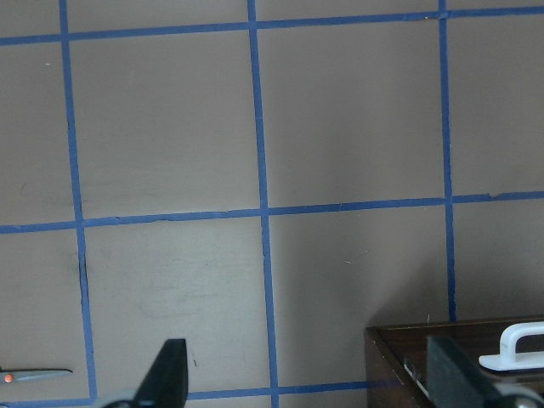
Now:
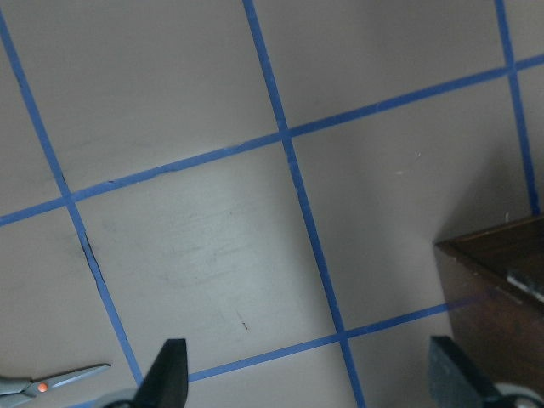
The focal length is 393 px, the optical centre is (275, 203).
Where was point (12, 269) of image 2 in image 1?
[17, 267]
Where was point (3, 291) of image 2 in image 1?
[3, 282]
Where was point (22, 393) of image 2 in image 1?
out of view
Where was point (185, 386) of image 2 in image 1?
on the gripper
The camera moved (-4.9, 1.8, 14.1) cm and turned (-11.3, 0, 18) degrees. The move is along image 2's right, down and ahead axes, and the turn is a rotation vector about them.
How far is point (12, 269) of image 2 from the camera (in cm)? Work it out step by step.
Match in image 1: (17, 267)
Lens distortion: small
Without the rotation = (17, 267) rotated by (11.3, 0, -18) degrees = (45, 264)
Parallax in x = 45 - 12 = 33 px
Pixels from centre = 45 - 275 = -230 px
Depth = (focal length * move right - pixels from centre * move ahead) / parallax = (393 * (-4.9) - (-230) * 14.1) / 33 = (-1925.7 - (-3243)) / 33 = 1317.3 / 33 = 39.9 cm
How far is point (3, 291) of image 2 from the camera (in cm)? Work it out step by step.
Match in image 1: (3, 282)
Lens distortion: small
Without the rotation = (3, 282) rotated by (11.3, 0, -18) degrees = (38, 281)
Parallax in x = 38 - 3 = 35 px
Pixels from centre = 38 - 275 = -237 px
Depth = (focal length * move right - pixels from centre * move ahead) / parallax = (393 * (-4.9) - (-237) * 14.1) / 35 = (-1925.7 - (-3341.7)) / 35 = 1416 / 35 = 40.5 cm
